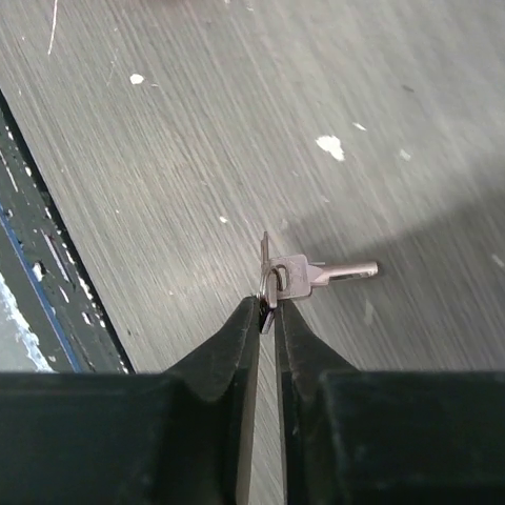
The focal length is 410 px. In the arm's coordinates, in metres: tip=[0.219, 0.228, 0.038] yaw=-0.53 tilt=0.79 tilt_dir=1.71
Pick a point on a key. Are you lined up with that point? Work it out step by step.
Key: at (303, 276)
Going straight down, the gripper lands at: (267, 306)
Error right in the picture ≈ 0.008 m
Error up in the picture ≈ 0.010 m
Picture right, in the arm's axes = (cos(yaw), sin(yaw)) = (cos(-0.53), sin(-0.53)) = (0.863, -0.506)
Picture up, in the arm's axes = (-sin(yaw), cos(yaw)) = (0.506, 0.863)
Move = error right × picture right + error up × picture up = 0.008 × (0.863, -0.506) + 0.010 × (0.506, 0.863) = (0.012, 0.005) m
New position = tip + move = (0.219, 0.228) + (0.012, 0.005) = (0.231, 0.233) m
Distance to move = √(0.012² + 0.005²) = 0.013 m
Lined up (within 0.02 m)? 0.013 < 0.02, so yes
